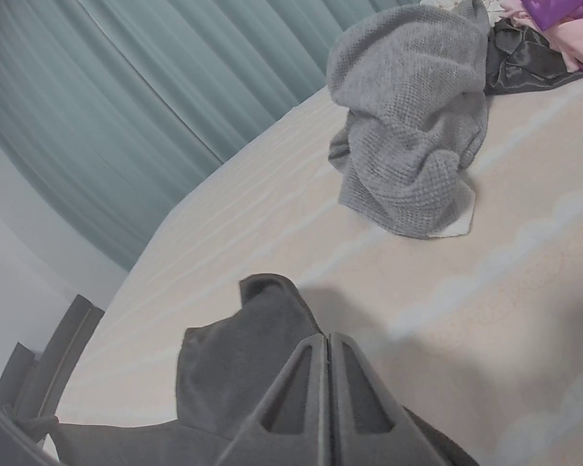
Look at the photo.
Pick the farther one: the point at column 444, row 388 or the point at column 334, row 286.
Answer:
the point at column 334, row 286
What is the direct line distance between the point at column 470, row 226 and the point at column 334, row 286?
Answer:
10 centimeters
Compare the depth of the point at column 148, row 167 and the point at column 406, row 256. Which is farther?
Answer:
the point at column 148, row 167
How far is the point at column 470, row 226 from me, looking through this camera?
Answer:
12 centimeters
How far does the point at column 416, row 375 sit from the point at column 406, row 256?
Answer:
7 centimeters
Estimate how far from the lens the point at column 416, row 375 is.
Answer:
10 centimeters
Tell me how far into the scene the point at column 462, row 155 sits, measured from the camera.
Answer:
15 centimeters
